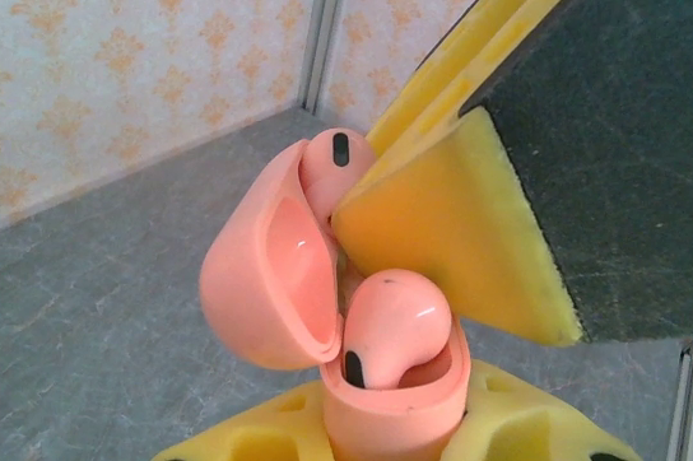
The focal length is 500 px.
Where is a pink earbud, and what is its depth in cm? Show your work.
Location: (398, 319)
Endpoints: (344, 329), (450, 329)
Size in pixels = 450 - 344 = 106 px
Physical size ≈ 1.5 cm
Depth = focal length * physical size / size in pixels = 500 * 1.5 / 106 = 7.1 cm
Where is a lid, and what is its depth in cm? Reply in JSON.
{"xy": [268, 282], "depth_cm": 6.0}
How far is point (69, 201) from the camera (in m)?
0.590
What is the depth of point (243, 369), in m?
0.488
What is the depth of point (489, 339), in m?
0.598
